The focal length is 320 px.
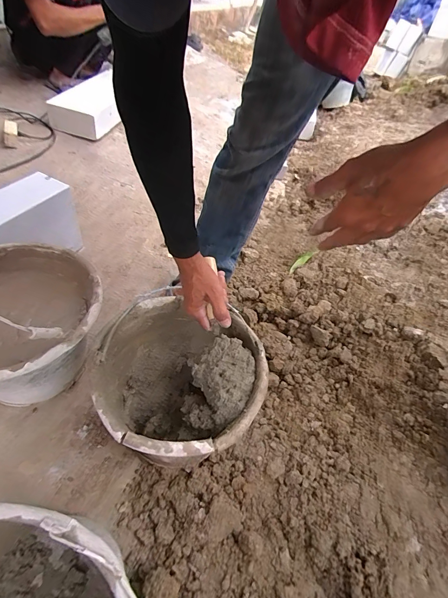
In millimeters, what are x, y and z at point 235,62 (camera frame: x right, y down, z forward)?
(82, -1670, 2239)

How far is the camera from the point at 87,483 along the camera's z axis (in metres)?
0.548

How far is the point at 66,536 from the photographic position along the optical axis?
13.36 inches

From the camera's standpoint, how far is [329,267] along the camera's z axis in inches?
33.74

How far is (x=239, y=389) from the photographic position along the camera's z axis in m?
0.497

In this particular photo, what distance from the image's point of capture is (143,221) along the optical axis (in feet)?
3.282

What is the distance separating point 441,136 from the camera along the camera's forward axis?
0.883ft

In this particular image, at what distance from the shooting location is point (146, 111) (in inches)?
15.71

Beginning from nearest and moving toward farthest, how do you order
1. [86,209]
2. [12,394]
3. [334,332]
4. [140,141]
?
[140,141] → [12,394] → [334,332] → [86,209]

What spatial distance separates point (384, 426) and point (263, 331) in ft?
1.019

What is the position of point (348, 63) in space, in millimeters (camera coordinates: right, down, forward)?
(62, -117, 157)

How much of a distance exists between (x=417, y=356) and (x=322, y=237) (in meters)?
0.489

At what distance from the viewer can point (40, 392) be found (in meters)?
0.577

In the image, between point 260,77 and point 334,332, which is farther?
point 334,332

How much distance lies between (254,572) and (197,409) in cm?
25.3

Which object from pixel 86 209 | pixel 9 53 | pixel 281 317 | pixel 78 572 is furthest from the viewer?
pixel 9 53

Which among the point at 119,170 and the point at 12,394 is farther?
the point at 119,170

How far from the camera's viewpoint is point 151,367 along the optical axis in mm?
635

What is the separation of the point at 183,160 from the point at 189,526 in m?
0.577

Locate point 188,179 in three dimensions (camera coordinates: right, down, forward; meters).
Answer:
(-0.052, -0.175, 0.466)

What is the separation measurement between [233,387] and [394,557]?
32.7cm

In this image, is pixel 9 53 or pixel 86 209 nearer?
pixel 86 209

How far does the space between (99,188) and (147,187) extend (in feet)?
2.366
